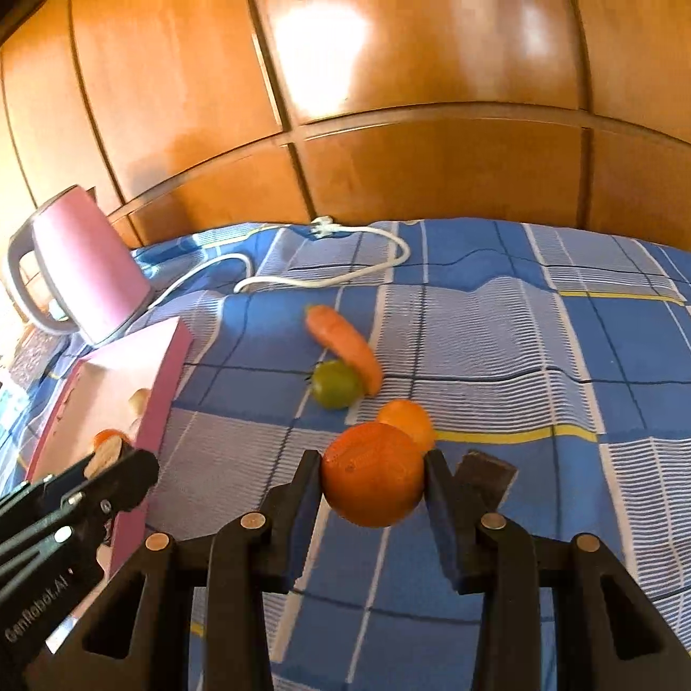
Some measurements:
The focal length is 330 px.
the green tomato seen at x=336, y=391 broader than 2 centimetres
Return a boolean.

True

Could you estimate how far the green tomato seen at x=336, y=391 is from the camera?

Depth: 0.213 metres.

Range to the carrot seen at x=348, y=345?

Around 0.241 metres.

